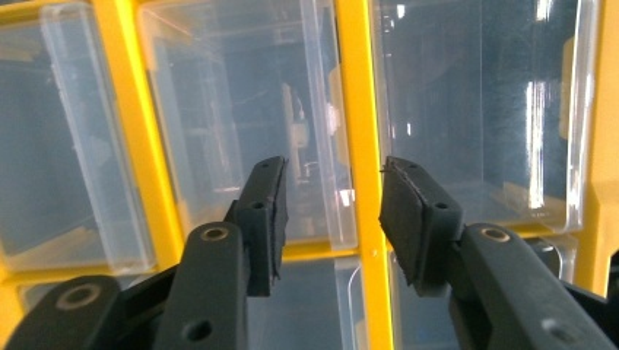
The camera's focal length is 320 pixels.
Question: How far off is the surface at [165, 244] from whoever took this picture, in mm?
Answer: 146mm

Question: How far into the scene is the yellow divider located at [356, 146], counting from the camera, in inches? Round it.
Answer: 5in

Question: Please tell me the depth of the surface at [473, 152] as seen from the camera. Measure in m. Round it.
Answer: 0.20m

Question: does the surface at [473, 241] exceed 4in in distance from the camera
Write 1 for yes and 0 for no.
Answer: 0

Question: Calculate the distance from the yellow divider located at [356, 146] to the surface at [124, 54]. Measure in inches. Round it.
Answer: 4in

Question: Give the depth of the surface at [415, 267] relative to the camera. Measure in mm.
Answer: 81mm

